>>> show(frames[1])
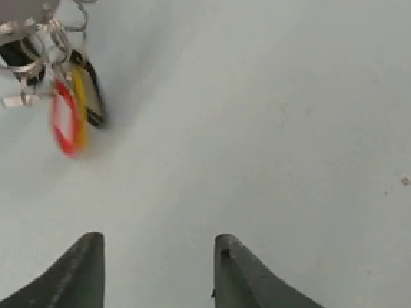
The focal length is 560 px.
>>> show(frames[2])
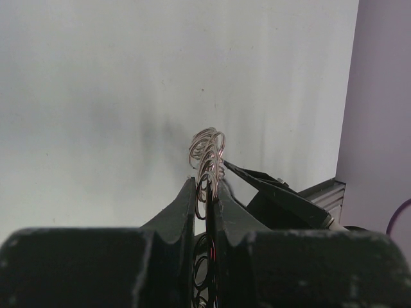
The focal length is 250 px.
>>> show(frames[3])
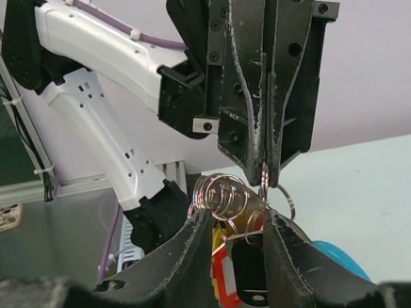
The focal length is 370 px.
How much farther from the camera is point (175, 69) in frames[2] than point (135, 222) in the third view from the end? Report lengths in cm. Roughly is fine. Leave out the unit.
7
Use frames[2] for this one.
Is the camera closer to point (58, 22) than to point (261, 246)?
No.
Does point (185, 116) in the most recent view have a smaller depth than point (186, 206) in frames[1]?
No.
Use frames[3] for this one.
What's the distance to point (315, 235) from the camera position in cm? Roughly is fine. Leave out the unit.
61
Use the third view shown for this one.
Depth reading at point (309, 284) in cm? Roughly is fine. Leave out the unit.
7
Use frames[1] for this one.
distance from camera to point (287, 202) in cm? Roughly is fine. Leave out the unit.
27
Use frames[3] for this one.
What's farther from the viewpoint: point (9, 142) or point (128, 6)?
point (9, 142)
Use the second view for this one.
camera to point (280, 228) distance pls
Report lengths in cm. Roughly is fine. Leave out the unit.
30
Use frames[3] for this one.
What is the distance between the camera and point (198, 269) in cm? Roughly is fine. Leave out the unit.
10
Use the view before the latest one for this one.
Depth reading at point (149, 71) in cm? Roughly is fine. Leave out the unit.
33
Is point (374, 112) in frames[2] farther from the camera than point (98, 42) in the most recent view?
Yes.
